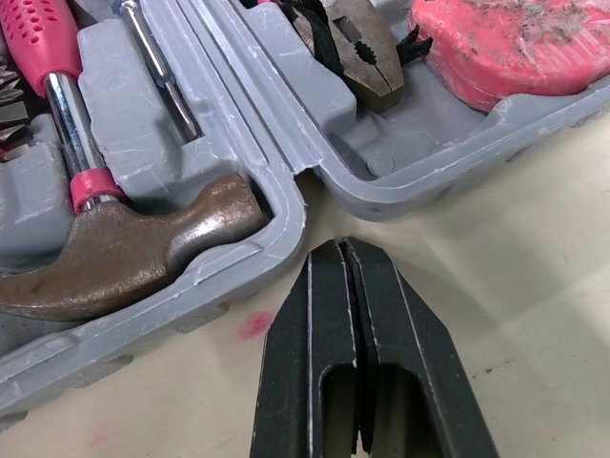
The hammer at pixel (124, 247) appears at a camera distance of 8.9 cm.
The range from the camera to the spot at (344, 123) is 10.6 cm.
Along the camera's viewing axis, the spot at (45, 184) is 9.7 cm out.
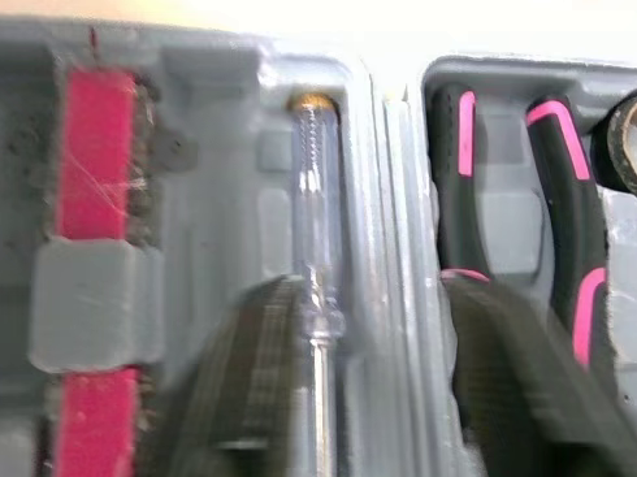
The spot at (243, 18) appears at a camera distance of 15.7 cm.
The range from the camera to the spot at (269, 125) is 14.2 cm.
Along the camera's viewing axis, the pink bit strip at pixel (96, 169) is 12.5 cm out.
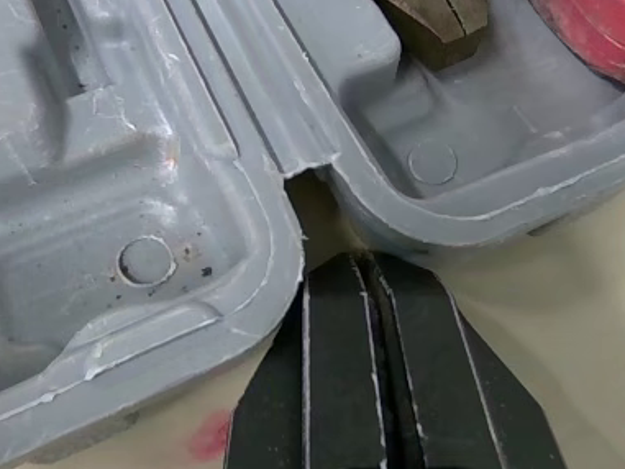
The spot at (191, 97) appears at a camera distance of 8.9 cm.
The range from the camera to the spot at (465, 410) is 6.4 cm.
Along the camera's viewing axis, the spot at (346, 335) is 7.7 cm out.
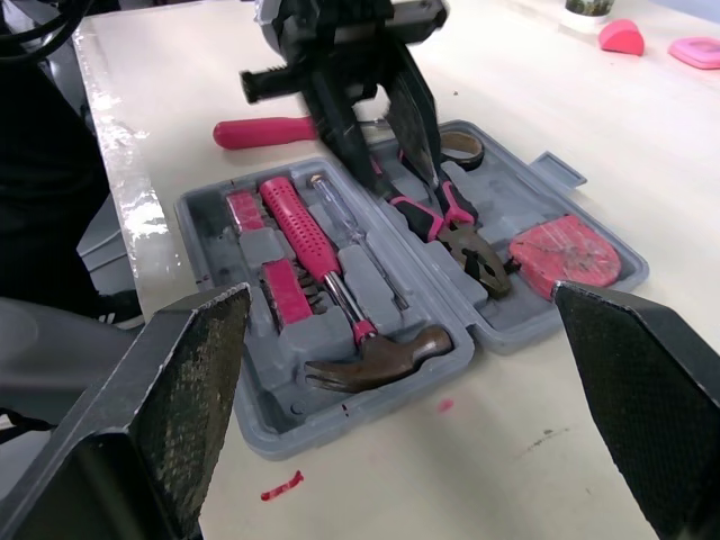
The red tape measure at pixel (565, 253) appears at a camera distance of 26.5 cm.
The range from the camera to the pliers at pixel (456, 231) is 28.3 cm.
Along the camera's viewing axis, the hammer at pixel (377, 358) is 21.9 cm out.
